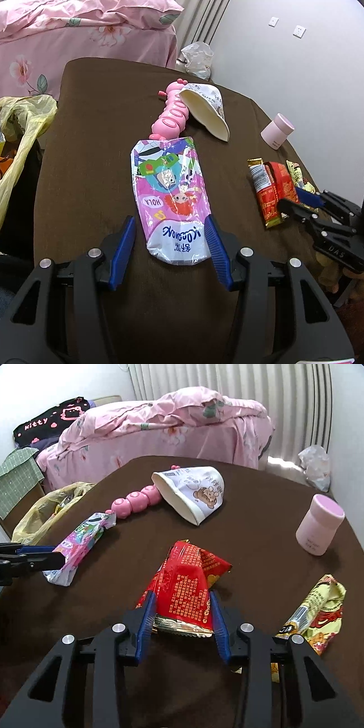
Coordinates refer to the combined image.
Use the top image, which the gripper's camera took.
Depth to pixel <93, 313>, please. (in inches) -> 1.6 inches.
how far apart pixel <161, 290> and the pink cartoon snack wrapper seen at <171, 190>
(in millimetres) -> 77 millimetres.
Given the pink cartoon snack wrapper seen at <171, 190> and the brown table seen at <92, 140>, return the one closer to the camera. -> The pink cartoon snack wrapper.
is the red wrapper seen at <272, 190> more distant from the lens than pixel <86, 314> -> Yes.
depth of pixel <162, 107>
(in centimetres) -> 23.1 centimetres.
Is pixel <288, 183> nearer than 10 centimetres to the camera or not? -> No.
